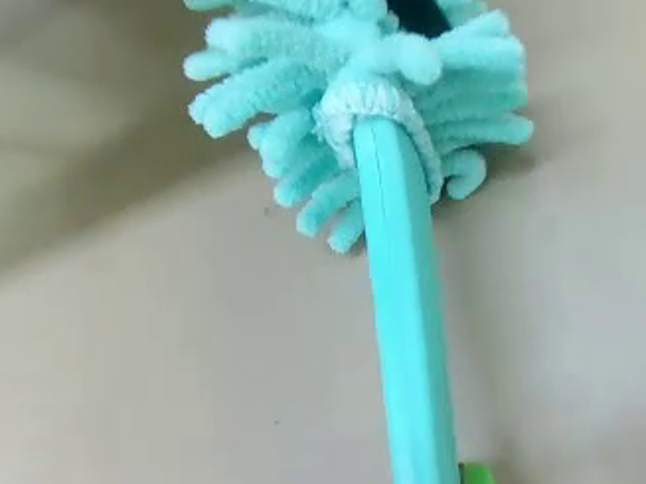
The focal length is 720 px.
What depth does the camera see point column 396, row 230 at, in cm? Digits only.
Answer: 13.0
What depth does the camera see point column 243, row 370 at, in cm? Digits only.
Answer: 21.4
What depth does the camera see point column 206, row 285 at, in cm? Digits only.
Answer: 22.9
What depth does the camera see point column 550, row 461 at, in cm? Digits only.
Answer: 16.7
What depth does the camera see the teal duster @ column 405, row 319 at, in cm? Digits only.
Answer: 12.3
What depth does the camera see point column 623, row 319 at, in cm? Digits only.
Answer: 16.9
